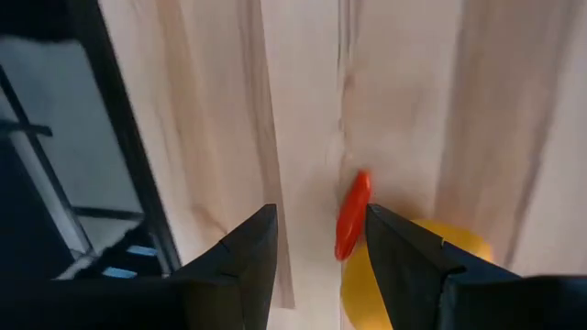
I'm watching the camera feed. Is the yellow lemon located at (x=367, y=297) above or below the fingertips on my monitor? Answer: below
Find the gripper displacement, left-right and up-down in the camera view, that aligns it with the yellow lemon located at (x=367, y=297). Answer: 0.024 meters right, then 0.059 meters down
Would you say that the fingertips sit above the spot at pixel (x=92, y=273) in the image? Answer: yep
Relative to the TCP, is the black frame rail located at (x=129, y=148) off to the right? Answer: nope
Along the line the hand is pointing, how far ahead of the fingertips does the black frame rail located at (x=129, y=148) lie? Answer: 0.098 meters
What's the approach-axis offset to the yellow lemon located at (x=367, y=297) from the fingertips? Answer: 0.020 meters
